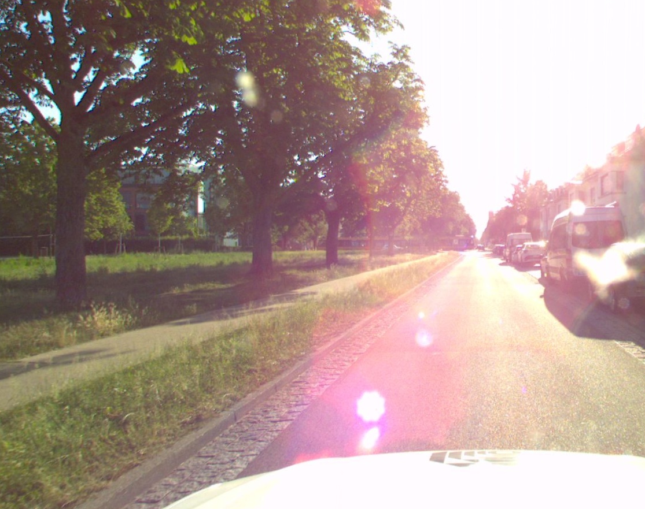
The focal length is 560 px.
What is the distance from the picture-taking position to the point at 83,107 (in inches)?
500

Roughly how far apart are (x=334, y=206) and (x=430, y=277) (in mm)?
8675

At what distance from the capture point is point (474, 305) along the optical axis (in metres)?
12.9

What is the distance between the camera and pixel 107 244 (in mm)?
82462

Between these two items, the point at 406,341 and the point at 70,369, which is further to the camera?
the point at 406,341

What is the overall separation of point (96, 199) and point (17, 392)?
49621 mm

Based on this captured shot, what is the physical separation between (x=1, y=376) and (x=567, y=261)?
13.3 m

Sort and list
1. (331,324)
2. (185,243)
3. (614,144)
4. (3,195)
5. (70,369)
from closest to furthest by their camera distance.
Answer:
(70,369) < (331,324) < (614,144) < (3,195) < (185,243)

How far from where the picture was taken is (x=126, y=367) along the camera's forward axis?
6973 millimetres

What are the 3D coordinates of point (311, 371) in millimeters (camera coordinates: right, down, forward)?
(-54, 1416, 7193)

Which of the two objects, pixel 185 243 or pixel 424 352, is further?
pixel 185 243

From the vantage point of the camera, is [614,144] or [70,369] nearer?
[70,369]

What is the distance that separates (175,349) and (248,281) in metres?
11.9

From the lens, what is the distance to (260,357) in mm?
7586

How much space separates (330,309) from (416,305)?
9.13ft

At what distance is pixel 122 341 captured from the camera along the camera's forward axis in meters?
9.55

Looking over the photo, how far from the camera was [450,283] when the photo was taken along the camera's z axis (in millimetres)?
21481

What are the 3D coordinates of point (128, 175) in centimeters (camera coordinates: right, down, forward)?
(-628, -272, 2178)

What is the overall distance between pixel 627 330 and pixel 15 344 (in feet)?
29.7

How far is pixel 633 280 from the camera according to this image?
10.1 metres

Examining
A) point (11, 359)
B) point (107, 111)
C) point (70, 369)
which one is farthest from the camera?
point (107, 111)

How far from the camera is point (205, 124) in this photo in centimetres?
2063

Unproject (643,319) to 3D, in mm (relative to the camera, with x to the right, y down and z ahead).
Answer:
(6092, 1260, 9595)
